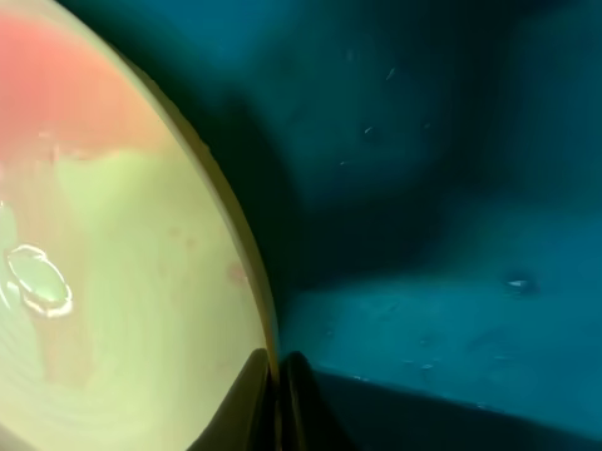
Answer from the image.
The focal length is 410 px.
<question>Say the depth of the surface at (320, 233). Use a full sentence.</question>
<answer>Measured from the camera, the surface at (320, 233) is 104 mm away.</answer>
<question>Say the depth of the surface at (512, 399). Use a full sentence.</question>
<answer>Measured from the camera, the surface at (512, 399) is 107 mm away.</answer>
<question>Say the depth of the surface at (582, 129). Use a full sentence.</question>
<answer>Measured from the camera, the surface at (582, 129) is 79 mm away.</answer>
<question>Say the depth of the surface at (269, 251). Use a full sentence.</question>
<answer>Measured from the camera, the surface at (269, 251) is 109 mm away.</answer>
<question>Say the depth of the surface at (567, 85). Use a full sentence.</question>
<answer>Measured from the camera, the surface at (567, 85) is 76 mm away.</answer>
<question>Say the depth of the surface at (174, 129). Use a full sentence.</question>
<answer>Measured from the camera, the surface at (174, 129) is 97 mm away.</answer>
<question>Can you estimate how far the surface at (320, 233) is from the surface at (269, 251)? Use a full sentence.</question>
<answer>A string stretched from the surface at (269, 251) to the surface at (320, 233) would measure 15 mm.</answer>
